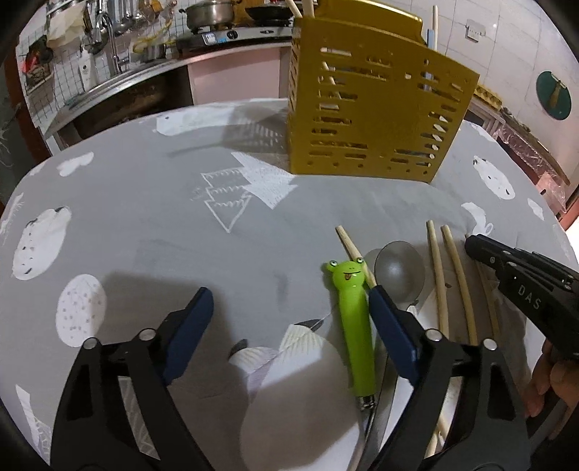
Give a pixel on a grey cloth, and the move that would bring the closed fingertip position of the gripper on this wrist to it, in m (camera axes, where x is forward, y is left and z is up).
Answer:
(163, 225), offset (0.015, 0.092, 0.039)

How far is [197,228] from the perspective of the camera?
0.15 meters

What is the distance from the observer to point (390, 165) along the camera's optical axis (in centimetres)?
18.2

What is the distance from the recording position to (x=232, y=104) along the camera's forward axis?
9.94 inches

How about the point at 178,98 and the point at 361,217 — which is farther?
the point at 178,98

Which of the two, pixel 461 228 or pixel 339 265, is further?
pixel 461 228

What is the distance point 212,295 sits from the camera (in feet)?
0.37

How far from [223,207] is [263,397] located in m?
0.13

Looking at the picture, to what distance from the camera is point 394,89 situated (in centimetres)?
12.3

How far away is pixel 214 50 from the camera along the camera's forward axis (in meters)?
0.67

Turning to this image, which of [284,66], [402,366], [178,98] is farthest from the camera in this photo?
[284,66]

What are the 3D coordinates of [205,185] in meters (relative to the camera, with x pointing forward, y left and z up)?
(0.169, 0.068, 0.037)

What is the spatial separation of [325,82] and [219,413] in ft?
0.67

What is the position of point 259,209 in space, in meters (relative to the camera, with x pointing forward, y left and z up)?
(0.159, 0.021, 0.015)

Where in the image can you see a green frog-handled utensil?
[353, 326]

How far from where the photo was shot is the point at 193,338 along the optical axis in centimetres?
8.4

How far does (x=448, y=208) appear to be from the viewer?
17.6 centimetres

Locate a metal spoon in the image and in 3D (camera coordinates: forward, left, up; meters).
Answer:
[398, 272], at (0.135, -0.073, -0.027)

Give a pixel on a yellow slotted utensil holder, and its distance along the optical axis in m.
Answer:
(372,108), 0.138 m

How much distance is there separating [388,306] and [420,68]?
0.16 metres

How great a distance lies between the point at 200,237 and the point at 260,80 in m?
1.16
